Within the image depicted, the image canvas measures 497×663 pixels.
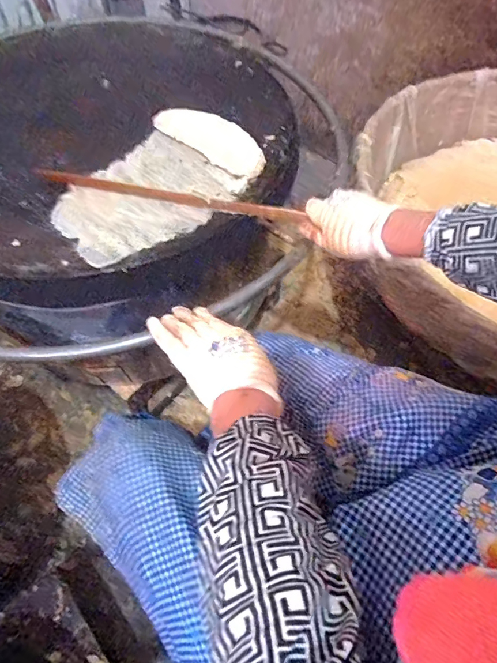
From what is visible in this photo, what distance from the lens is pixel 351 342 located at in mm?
1055

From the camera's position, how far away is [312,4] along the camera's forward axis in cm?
116.9

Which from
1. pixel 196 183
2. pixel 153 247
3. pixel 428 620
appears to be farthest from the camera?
pixel 196 183

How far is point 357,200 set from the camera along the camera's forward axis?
1.575ft

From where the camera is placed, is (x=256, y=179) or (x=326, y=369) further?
(x=256, y=179)

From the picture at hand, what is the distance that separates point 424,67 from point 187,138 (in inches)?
33.88

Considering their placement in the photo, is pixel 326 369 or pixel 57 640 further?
pixel 57 640

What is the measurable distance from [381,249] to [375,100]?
101.5 centimetres

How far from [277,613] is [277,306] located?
902 millimetres

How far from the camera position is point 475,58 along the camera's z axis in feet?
3.448

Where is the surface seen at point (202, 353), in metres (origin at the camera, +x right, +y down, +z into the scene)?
(-0.046, 0.022, 0.409)

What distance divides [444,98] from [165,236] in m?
0.799

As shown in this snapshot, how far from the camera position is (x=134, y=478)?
416 mm

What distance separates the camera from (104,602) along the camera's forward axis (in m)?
0.774

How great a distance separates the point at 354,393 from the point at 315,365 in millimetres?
60

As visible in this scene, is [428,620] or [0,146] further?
[0,146]

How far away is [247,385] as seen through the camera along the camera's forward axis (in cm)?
37.3

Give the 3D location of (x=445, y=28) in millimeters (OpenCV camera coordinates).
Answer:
(492, -755, 1026)

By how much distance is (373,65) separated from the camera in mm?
1143

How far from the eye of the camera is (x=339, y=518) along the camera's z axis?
0.344 meters

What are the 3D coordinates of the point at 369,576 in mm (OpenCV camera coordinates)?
(91, 184, 310)

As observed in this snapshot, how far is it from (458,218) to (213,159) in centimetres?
34.8

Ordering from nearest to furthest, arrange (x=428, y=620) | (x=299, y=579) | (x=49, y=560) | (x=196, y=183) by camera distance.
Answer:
(x=428, y=620)
(x=299, y=579)
(x=196, y=183)
(x=49, y=560)
